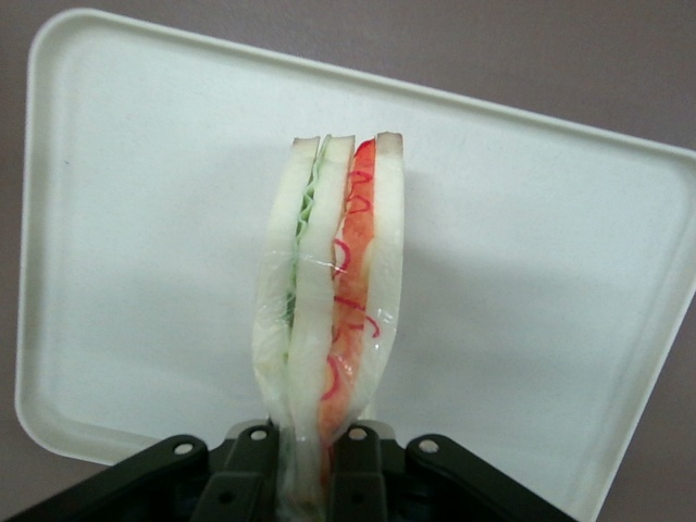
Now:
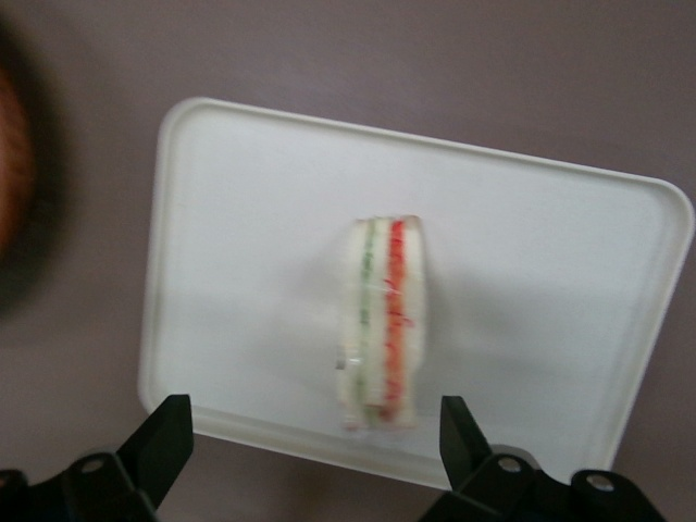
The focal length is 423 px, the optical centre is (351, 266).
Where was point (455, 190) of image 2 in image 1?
[430, 155]
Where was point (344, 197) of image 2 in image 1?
[285, 158]
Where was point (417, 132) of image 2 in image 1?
[383, 73]
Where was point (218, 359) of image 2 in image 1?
[119, 366]
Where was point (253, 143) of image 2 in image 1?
[163, 78]
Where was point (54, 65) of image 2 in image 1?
out of view
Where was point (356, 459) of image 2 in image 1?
hidden
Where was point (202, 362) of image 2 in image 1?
[99, 370]
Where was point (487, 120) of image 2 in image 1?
[476, 62]
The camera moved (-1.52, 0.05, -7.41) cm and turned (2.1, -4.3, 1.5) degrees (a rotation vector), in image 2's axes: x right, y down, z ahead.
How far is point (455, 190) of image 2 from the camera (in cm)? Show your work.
Match in image 1: (430, 155)
Lens distortion: small
Without the rotation = (430, 155) rotated by (-2.1, 4.3, -1.5) degrees = (460, 167)
Shift in y = 167 - 190 = -23 px
Pixels from centre = 167 - 266 = -99 px
Depth = (focal length * move down - pixels from centre * move ahead) / shift = (423 * 0.05 - (-99) * (-7.41)) / (-23) = (21.15 - 733.59) / (-23) = -712.44 / (-23) = 31.0 cm
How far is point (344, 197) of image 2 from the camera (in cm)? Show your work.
Match in image 1: (285, 158)
Lens distortion: small
Without the rotation = (285, 158) rotated by (-2.1, 4.3, -1.5) degrees = (315, 177)
Shift in x = 315 - 344 = -29 px
Pixels from centre = 315 - 351 = -36 px
Depth = (focal length * move right - pixels from centre * move ahead) / shift = (423 * (-1.52) - (-36) * (-7.41)) / (-29) = (-642.96 - 266.76) / (-29) = -909.72 / (-29) = 31.4 cm
